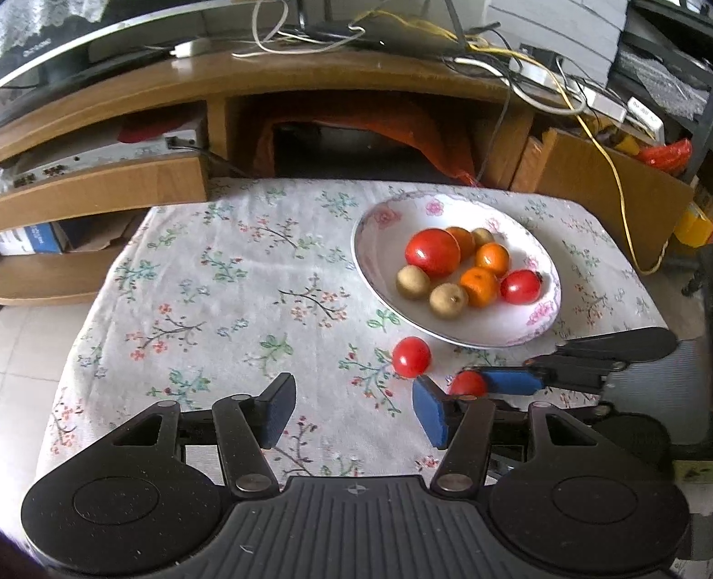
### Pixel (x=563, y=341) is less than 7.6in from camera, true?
nope

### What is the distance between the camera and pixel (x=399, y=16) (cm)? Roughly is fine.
46cm

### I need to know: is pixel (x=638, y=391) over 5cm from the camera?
yep

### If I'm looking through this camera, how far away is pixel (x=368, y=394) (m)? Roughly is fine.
0.21m

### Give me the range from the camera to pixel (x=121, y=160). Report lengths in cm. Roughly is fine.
31cm

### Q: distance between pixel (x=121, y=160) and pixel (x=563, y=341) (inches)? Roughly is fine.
20in

